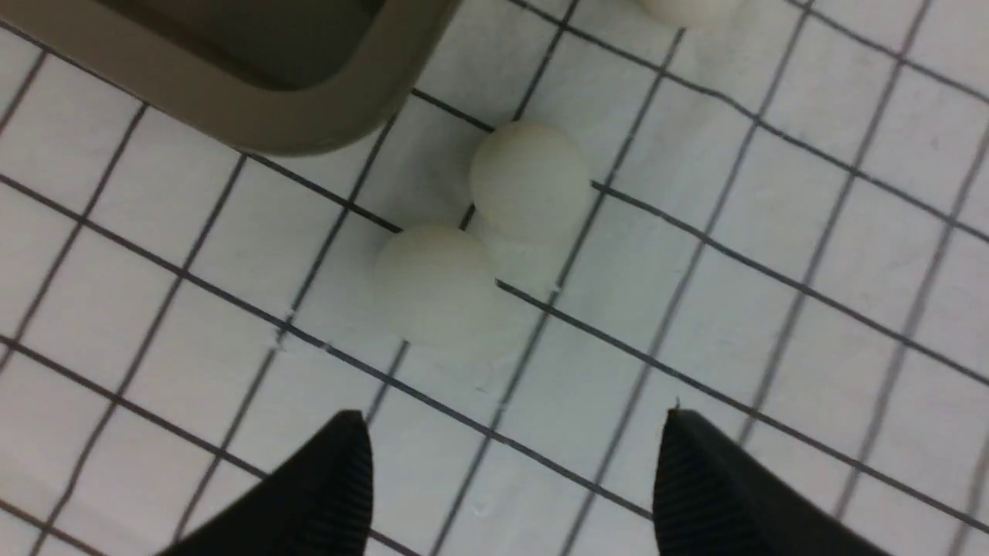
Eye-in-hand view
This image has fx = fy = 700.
In the real world, how wide is the table tennis ball located at x=530, y=176? Roughly is fine.
=> About 5 cm.
What depth does the camera see the table tennis ball located at x=530, y=176 at? Roughly is fine.
=> It's about 25 cm away.
